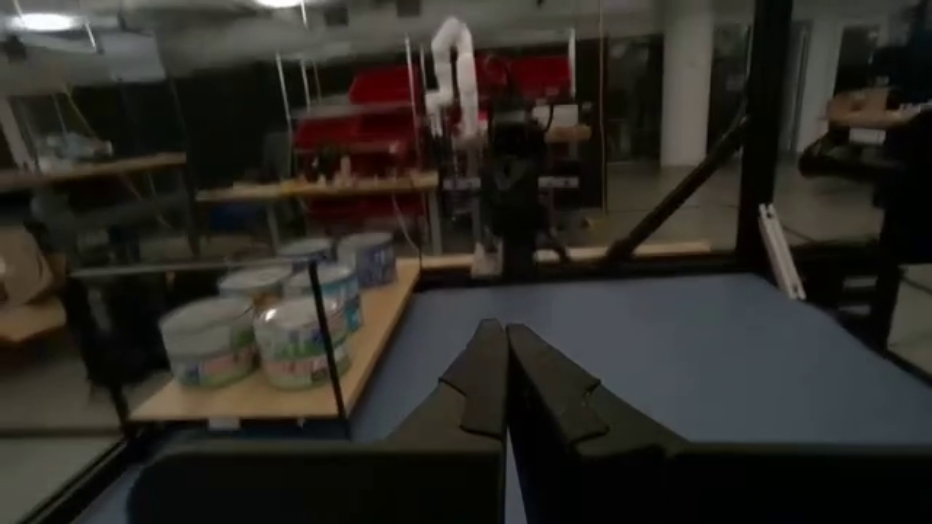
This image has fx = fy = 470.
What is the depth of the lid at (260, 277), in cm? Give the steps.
Physical size ~ 8.1 cm
Edges: (218, 283), (290, 274)
Apparent size = sqrt((290 - 218)**2 + (283 - 274)**2) = 73 px
Distance = focal length * physical size / apparent size = 470 * 8.1 / 73 = 52.2 cm
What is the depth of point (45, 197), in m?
2.857
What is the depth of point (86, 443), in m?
1.756
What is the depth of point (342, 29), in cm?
404.1
